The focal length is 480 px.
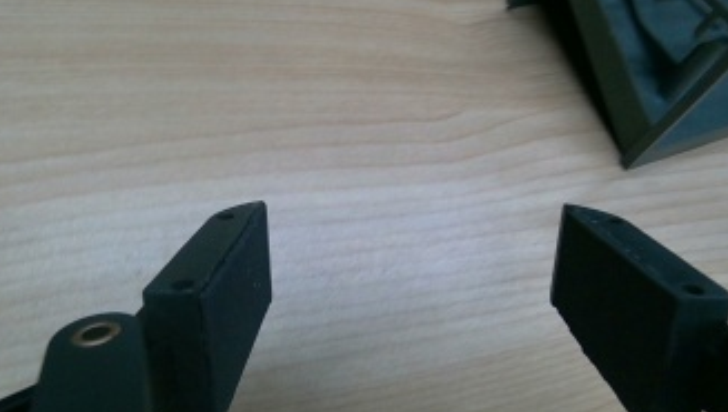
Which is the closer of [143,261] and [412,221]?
[143,261]

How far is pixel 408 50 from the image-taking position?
19.5 centimetres

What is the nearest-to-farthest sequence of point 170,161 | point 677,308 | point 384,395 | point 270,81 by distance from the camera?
1. point 677,308
2. point 384,395
3. point 170,161
4. point 270,81

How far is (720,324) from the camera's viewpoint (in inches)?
2.61

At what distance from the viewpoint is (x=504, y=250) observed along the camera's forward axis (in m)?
0.156

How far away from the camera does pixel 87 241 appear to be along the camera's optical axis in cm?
13.7

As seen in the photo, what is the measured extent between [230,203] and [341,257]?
3.8 centimetres

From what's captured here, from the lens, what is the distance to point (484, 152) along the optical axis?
17.5 cm

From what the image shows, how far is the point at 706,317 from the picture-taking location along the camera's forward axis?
6.6cm

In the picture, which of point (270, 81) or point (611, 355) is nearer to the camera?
point (611, 355)

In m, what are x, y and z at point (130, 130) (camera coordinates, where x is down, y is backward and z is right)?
(-0.024, -0.157, -0.076)

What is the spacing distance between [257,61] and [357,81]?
1.49 inches

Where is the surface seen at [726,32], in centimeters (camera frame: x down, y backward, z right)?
(-5.5, -15.2, 11.6)

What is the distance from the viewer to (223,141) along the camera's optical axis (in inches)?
6.31

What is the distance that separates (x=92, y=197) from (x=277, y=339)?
7.0cm

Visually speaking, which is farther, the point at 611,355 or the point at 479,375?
the point at 479,375

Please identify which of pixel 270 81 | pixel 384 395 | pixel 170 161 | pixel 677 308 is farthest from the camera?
pixel 270 81

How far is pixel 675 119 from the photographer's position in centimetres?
15.9

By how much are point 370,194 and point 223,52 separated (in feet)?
0.257

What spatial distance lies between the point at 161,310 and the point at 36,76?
5.29 inches

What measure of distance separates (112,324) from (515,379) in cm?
10.9

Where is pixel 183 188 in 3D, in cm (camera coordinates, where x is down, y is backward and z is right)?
(-0.5, -15.0, -5.6)

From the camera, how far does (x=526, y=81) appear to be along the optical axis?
198 mm
